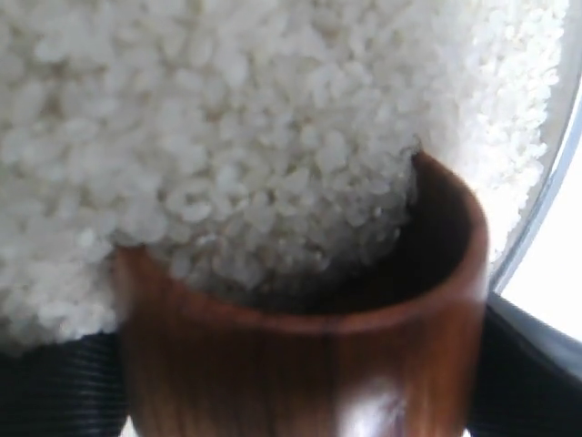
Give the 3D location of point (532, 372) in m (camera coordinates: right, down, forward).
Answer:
(0.041, 0.029, 0.077)

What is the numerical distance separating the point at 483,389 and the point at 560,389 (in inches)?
0.75

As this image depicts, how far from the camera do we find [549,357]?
0.075m

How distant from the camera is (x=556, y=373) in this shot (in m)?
0.073

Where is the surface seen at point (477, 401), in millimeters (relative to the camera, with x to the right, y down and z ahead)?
(38, 40, 91)

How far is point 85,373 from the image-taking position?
7.9 centimetres

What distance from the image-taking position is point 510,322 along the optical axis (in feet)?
0.275

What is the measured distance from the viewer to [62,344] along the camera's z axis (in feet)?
0.251

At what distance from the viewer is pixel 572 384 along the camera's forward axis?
7.0cm

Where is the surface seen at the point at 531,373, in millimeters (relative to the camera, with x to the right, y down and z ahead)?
(41, 30, 77)

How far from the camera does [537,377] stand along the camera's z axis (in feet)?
0.249

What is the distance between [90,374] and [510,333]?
7.5cm

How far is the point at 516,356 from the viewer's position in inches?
3.15

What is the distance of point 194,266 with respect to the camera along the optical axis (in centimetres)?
8.3
